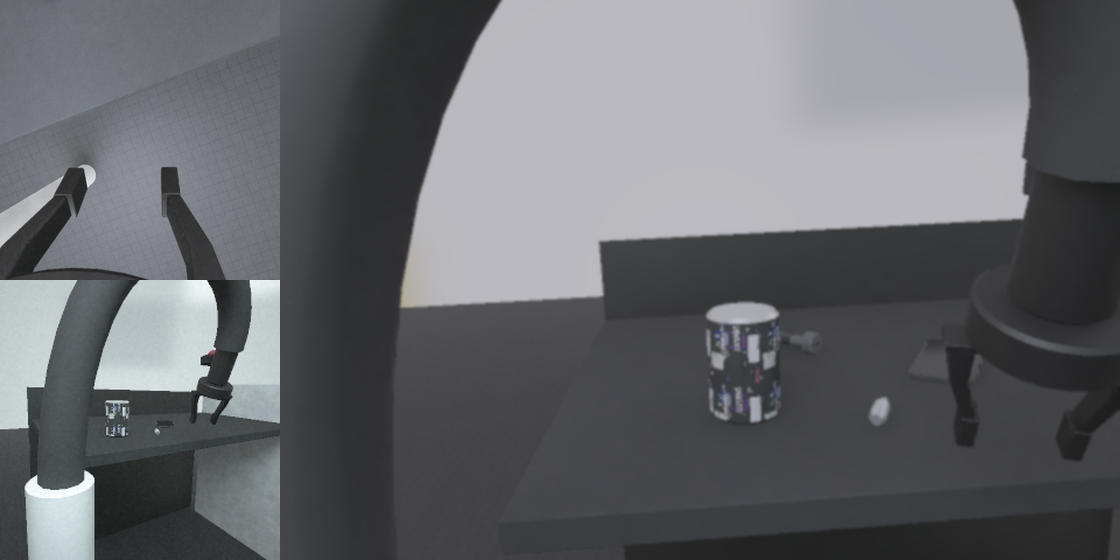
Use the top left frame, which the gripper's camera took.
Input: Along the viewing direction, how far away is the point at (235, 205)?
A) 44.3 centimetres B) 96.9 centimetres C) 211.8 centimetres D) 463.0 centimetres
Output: B
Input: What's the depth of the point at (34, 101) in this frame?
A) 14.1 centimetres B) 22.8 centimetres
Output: B
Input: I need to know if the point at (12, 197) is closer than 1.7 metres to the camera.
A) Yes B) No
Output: A
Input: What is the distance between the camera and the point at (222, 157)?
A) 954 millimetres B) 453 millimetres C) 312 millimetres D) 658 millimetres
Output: A
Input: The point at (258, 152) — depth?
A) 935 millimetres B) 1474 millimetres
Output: A
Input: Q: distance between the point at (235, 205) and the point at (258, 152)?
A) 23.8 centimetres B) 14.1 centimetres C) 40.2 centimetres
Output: A
